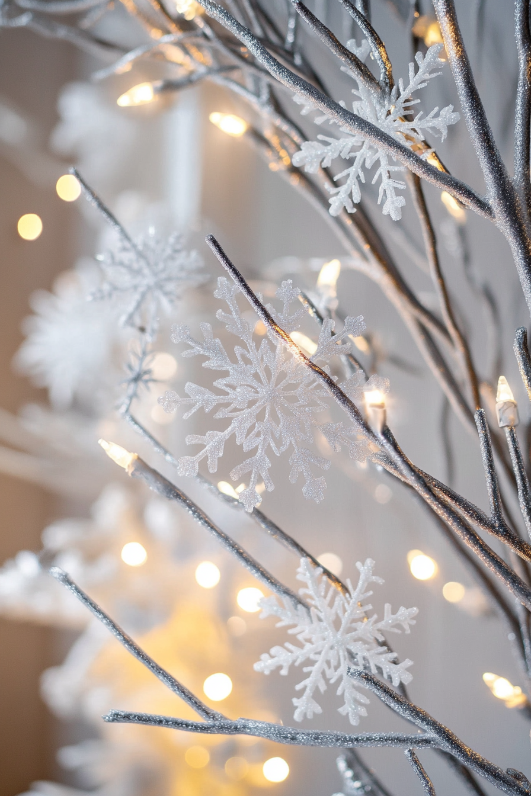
will need to grip the white fairy light bulb @ (505, 405), how wide is it
Answer in m. Digits only.
0.009

The white fairy light bulb @ (505, 405) and the translucent snowflake @ (266, 396): distance? Answer in m. Digits only.
0.102

Length of the white fairy light bulb @ (505, 405)? Answer in m. Digits only.
0.022

The translucent snowflake @ (266, 396) width? Answer in m. Digits only.
0.100

